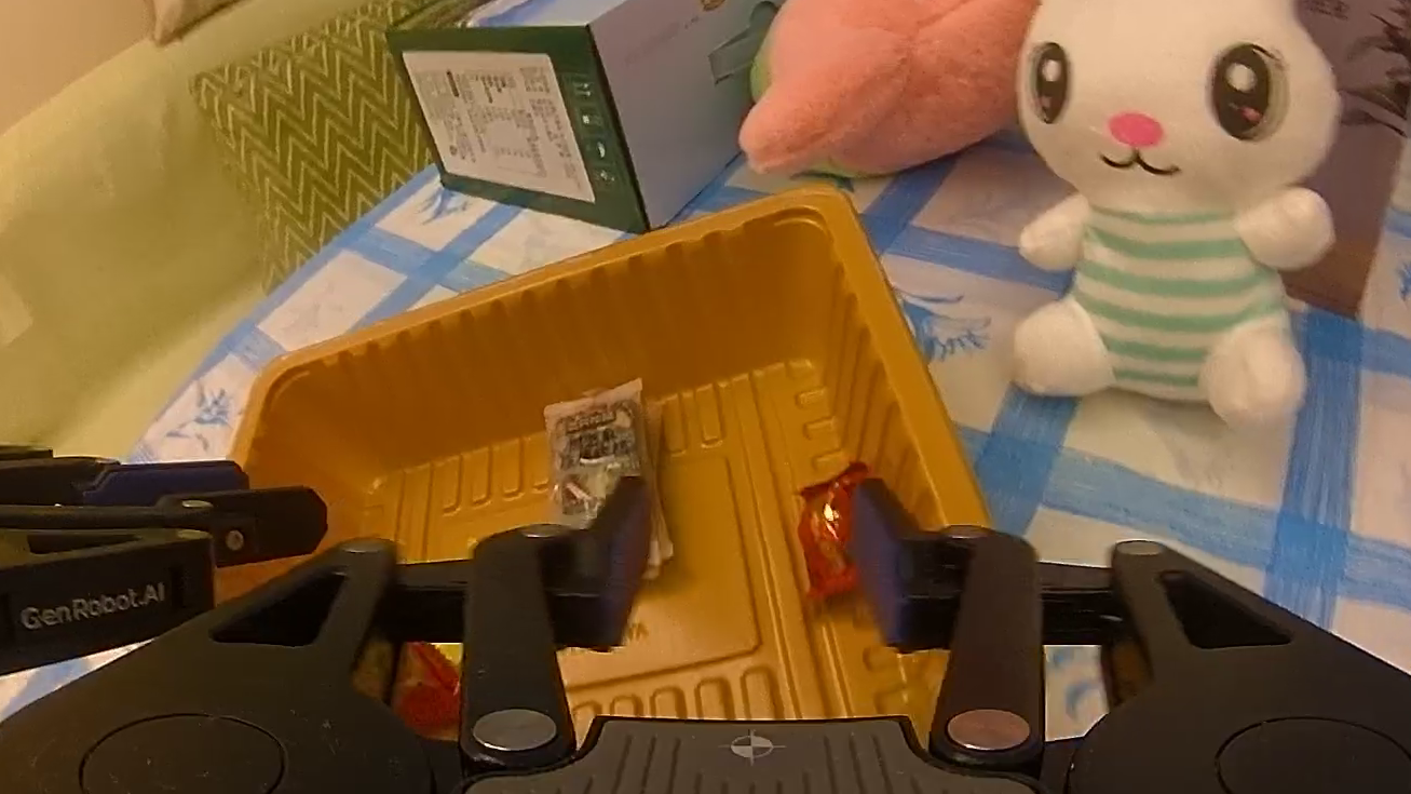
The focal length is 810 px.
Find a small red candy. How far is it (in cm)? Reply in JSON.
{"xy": [827, 503], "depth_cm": 25.9}
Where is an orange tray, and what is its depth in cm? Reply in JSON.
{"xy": [761, 328], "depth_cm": 33.0}
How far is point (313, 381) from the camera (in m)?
0.32
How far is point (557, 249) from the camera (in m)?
0.46
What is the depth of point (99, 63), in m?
1.02
